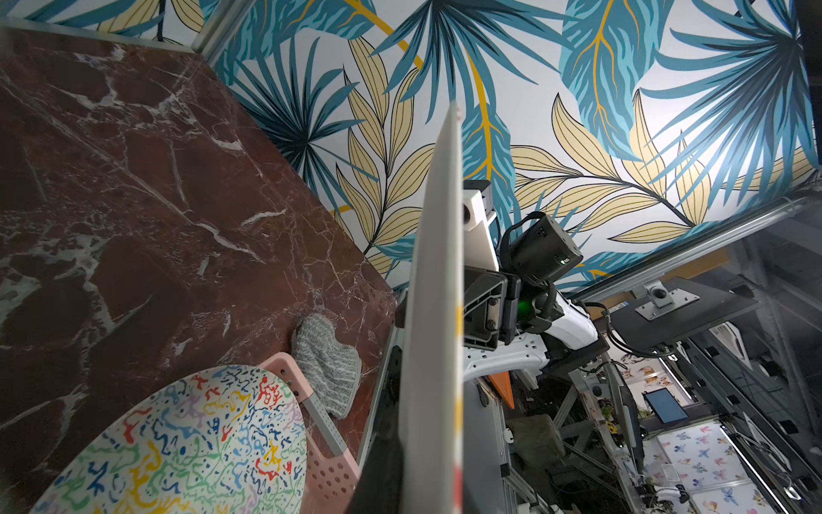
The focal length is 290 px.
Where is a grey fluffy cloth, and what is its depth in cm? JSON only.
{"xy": [329, 363], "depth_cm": 46.7}
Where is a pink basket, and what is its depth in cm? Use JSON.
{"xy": [332, 473], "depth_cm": 36.9}
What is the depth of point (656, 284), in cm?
73.7
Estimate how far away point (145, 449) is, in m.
0.220
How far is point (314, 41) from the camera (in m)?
0.628
